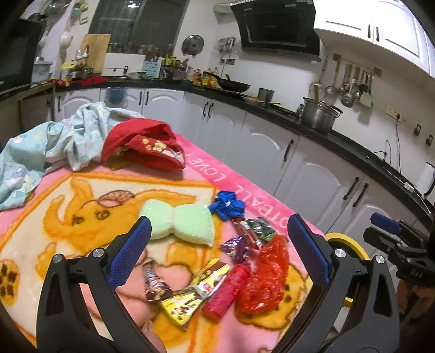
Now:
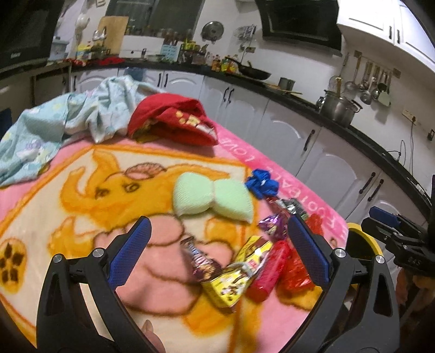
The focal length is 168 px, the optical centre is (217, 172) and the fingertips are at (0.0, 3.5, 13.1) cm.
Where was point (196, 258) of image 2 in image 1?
[150, 281]
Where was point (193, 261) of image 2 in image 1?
[147, 284]
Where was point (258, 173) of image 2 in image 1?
[224, 194]
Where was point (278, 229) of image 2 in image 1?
[237, 252]
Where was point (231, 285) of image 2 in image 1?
[182, 306]
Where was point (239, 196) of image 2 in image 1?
[199, 221]
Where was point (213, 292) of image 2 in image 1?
[166, 311]
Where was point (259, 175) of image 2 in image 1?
[224, 196]
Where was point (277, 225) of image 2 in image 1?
[237, 248]
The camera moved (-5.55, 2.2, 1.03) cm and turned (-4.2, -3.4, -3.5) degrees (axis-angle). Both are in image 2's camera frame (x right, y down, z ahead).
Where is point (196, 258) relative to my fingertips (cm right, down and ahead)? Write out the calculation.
Same point in image 1: (150, 281)
Lens distortion: too large to triangulate
Depth by eye ≈ 16.2 cm
Right of the camera ≈ -2.3 cm
Down from the camera ≈ 9.2 cm
From the fingertips = (right, down, depth) − fingertips = (-2.3, 9.2, 16.2) − (0.0, 3.5, 13.1) = (-2.3, 5.7, 3.1) cm
Between the fingers? no
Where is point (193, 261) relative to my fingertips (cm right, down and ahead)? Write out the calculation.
Same point in image 1: (147, 284)
Lens distortion: too large to triangulate
Depth by eye ≈ 16.0 cm
Right of the camera ≈ -2.5 cm
Down from the camera ≈ 9.5 cm
From the fingertips = (right, down, depth) − fingertips = (-2.5, 9.5, 16.0) − (0.0, 3.5, 13.1) = (-2.5, 6.0, 2.9) cm
Between the fingers? no
